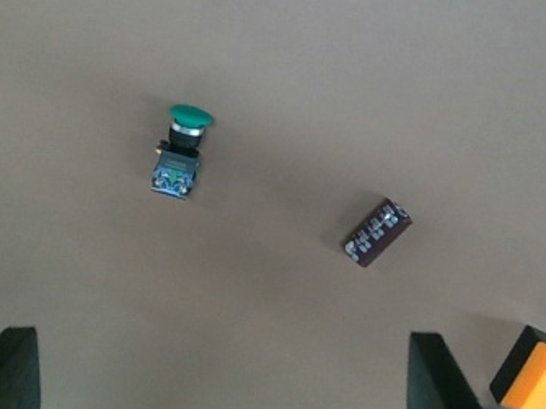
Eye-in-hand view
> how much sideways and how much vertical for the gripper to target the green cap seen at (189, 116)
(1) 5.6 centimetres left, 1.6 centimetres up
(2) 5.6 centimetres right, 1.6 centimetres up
(1) 5.6 centimetres left, 1.6 centimetres up
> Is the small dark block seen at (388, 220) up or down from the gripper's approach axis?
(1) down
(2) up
(1) down
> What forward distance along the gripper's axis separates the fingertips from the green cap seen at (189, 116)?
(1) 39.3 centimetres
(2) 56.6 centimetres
(1) 39.3 centimetres
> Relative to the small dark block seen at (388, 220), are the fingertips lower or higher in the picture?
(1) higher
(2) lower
(2) lower
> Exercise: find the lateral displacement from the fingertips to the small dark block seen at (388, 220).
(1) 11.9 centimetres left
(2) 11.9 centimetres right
(2) 11.9 centimetres right
